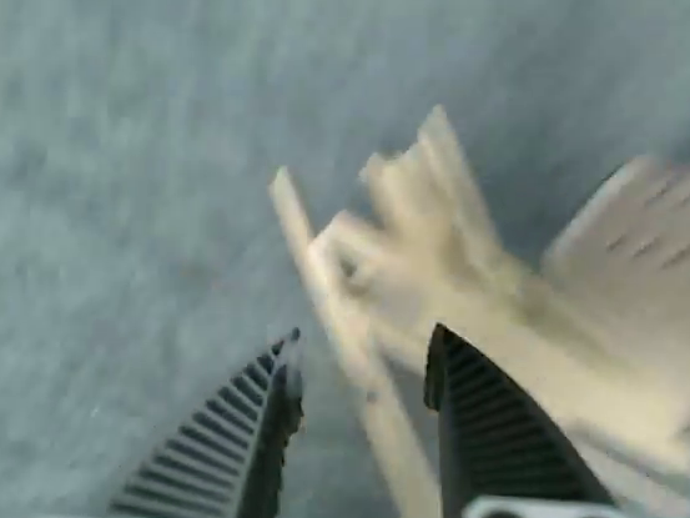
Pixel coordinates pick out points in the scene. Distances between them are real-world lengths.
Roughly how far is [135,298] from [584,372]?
0.195m

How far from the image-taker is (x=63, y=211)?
0.701 feet

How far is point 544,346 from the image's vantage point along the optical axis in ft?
0.809

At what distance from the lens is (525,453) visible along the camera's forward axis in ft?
0.287

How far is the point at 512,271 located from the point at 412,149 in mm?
69

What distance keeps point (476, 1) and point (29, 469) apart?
262 millimetres

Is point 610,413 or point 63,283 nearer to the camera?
point 63,283

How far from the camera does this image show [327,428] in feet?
0.797

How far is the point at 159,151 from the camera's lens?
21.8 centimetres

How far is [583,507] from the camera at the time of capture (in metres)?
0.075

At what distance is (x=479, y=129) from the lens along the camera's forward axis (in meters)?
0.240

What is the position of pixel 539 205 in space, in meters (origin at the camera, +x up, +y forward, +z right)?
(0.024, 0.248, 0.085)

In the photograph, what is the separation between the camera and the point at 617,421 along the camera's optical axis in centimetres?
25.9

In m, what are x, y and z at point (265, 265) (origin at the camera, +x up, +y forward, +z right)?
(-0.003, 0.230, -0.033)

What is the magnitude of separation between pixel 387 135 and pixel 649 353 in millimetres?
140

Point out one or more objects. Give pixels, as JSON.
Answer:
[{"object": "basket", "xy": [658, 251]}]

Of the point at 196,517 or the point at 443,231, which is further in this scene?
the point at 443,231

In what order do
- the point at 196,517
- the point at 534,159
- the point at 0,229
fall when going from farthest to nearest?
1. the point at 534,159
2. the point at 0,229
3. the point at 196,517
